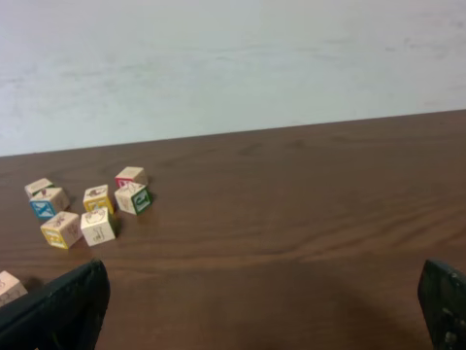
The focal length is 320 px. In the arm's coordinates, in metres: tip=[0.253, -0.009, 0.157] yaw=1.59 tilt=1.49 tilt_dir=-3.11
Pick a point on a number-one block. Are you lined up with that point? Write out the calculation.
Number-one block: at (3, 288)
Going straight down, the gripper lands: below the image
Gap right in the image ≈ -0.251 m
Gap up in the image ≈ 0.131 m
Image right, in the arm's axes = (cos(yaw), sin(yaw)) = (cos(1.59), sin(1.59)) = (-0.019, 1.000)
Image up, in the arm's axes = (-sin(yaw), cos(yaw)) = (-1.000, -0.019)
Move = gap right · image right + gap up · image up = -0.251 · (-0.019, 1.000) + 0.131 · (-1.000, -0.019) = (-0.126, -0.253) m
Target = tip + move = (0.253, -0.009) + (-0.126, -0.253) = (0.127, -0.262) m
Length of the move = √((-0.126)² + (-0.253)²) = 0.283 m
Lined up (within 0.02 m)? 0.283 ≥ 0.02, so no
